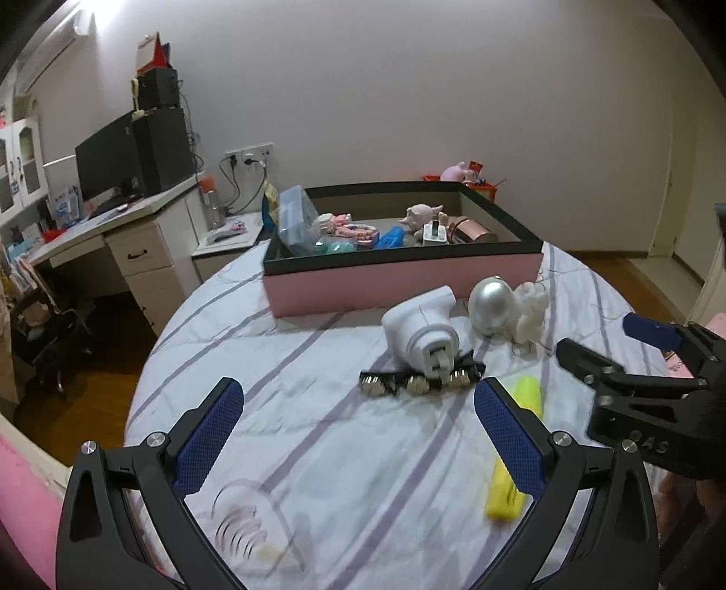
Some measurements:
I need to know which is nearer the camera, pixel (192, 499) or pixel (545, 194).
[A] pixel (545, 194) [B] pixel (192, 499)

[B]

Camera distance of pixel (339, 206)?
[A] 42 centimetres [B] 20 centimetres

[A]

Measure pixel (545, 194) to pixel (502, 505), straight line.
[A] 104 centimetres [B] 189 centimetres

[B]

How much farther into the scene does pixel (302, 402) lie than pixel (502, 505)?
[A] 5 centimetres [B] 3 centimetres [C] 8 centimetres

[C]

Say which is nearer to the lens: pixel (302, 262) or pixel (379, 222).
[A] pixel (302, 262) [B] pixel (379, 222)

[A]

How far apart, point to point, are pixel (192, 499) and pixel (339, 206)?
[A] 82 centimetres [B] 41 centimetres

[B]

In the actual world, pixel (302, 262) is how far from pixel (379, 222)?
[A] 34 centimetres [B] 22 centimetres

[B]

